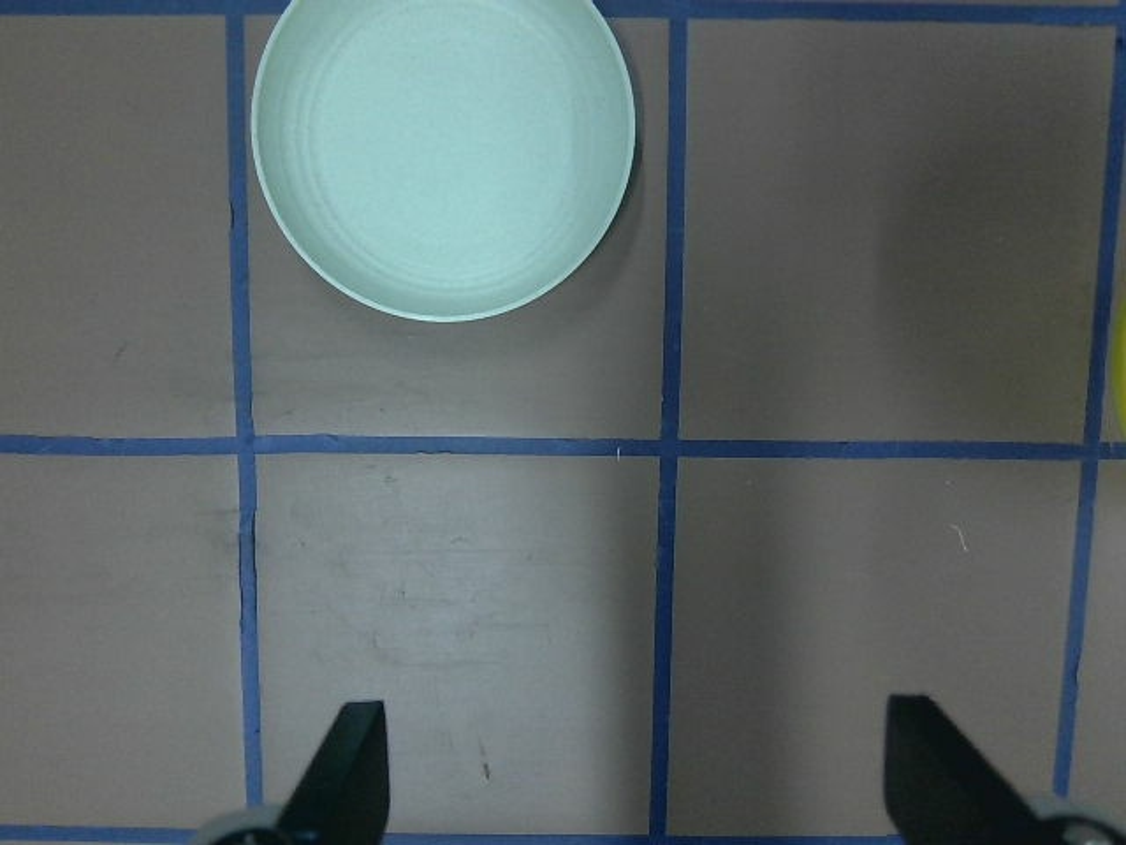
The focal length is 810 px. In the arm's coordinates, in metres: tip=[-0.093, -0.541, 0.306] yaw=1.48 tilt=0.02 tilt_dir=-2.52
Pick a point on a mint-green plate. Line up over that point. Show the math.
Mint-green plate: pixel (444, 141)
Going straight down, the gripper lands at: (596, 476)
Error right in the picture: about -0.082 m
Error up in the picture: about 0.187 m
Picture right, in the arm's axes = (cos(yaw), sin(yaw)) = (cos(1.48), sin(1.48)) = (0.091, 0.996)
Picture up, in the arm's axes = (-sin(yaw), cos(yaw)) = (-0.996, 0.091)
Move = error right * picture right + error up * picture up = -0.082 * (0.091, 0.996) + 0.187 * (-0.996, 0.091) = (-0.194, -0.065) m
Target = tip + move = (-0.093, -0.541) + (-0.194, -0.065) = (-0.287, -0.606) m
Length of the move = sqrt((-0.194)^2 + (-0.065)^2) = 0.205 m
Lined up before moving (within 0.02 m)? 0.205 >= 0.02, so no
